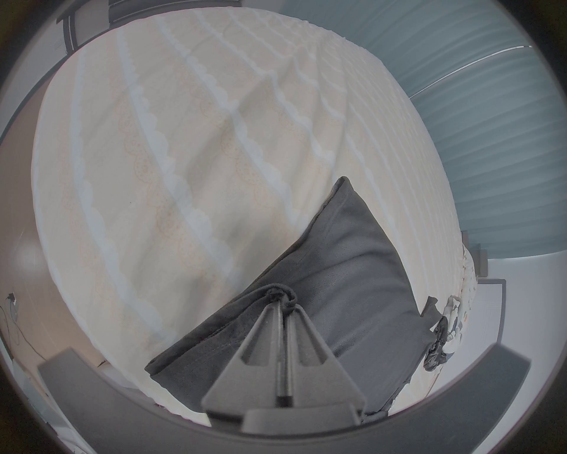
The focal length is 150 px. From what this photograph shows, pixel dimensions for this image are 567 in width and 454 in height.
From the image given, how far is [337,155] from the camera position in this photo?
17.8cm

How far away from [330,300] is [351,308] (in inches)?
1.54

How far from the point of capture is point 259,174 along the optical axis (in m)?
0.135

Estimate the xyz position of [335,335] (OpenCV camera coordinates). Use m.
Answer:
(0.057, 0.120, 0.143)

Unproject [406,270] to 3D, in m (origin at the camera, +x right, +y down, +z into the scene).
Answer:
(0.237, 0.084, 0.238)

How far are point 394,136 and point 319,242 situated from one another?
373 mm

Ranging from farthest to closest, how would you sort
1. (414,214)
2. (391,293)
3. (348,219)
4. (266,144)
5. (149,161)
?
(414,214) > (391,293) > (348,219) > (266,144) > (149,161)

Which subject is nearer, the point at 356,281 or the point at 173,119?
the point at 173,119

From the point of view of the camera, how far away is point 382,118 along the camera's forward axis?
0.277m

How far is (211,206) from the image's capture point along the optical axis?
115 millimetres

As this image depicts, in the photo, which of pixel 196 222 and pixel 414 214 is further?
pixel 414 214

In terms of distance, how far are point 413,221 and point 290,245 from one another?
1.010 ft

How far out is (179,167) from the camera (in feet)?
0.341

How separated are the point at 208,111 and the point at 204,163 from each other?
0.194 ft

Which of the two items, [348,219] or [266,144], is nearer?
[266,144]

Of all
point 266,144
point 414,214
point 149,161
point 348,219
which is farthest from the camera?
point 414,214

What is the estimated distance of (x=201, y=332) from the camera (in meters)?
0.094

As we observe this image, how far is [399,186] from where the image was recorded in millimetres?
255

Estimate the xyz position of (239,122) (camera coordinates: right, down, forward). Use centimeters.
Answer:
(-4.2, -10.2, 12.9)

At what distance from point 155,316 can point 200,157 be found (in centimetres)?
13.3

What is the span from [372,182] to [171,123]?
26.3cm

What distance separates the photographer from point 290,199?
14.5cm

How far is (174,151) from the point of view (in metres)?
0.103
